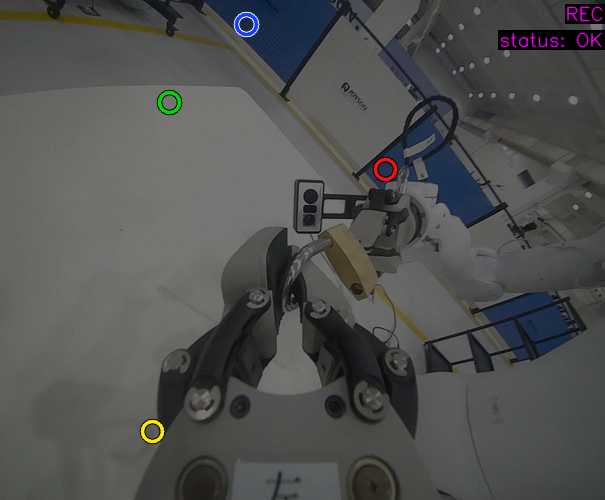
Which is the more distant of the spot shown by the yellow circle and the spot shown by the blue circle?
spot shown by the blue circle
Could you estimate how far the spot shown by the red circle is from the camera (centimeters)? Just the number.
294
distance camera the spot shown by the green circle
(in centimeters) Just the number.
41
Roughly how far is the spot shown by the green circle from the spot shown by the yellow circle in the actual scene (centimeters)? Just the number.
50
